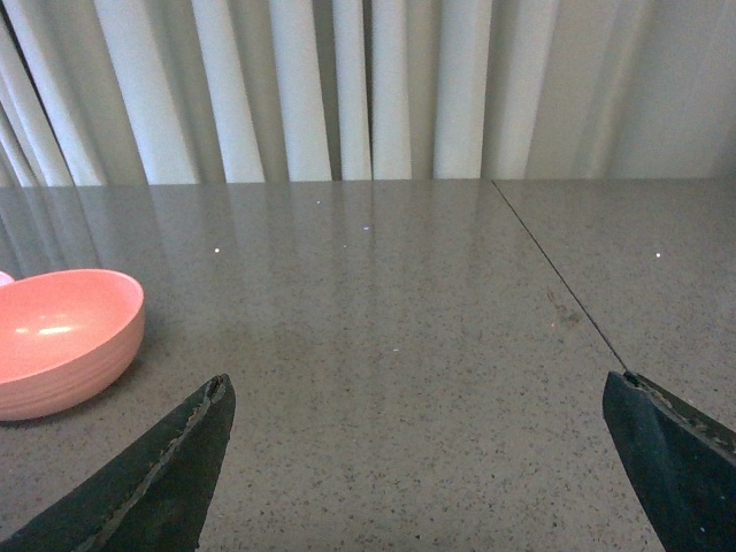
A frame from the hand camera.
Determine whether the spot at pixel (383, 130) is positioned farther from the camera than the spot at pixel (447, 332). yes
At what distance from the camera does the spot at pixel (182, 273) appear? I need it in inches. The distance from the camera to the spot at pixel (182, 273) is 18.7in.
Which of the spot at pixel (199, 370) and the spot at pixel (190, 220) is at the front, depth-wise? For the spot at pixel (199, 370) versus the spot at pixel (190, 220), closer to the camera is the spot at pixel (199, 370).
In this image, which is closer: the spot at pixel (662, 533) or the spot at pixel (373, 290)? Of the spot at pixel (662, 533) and the spot at pixel (373, 290), the one in front from the camera's view is the spot at pixel (662, 533).
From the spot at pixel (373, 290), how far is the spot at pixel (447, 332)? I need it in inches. Straight-line distance, the spot at pixel (373, 290) to the spot at pixel (447, 332): 3.6in.
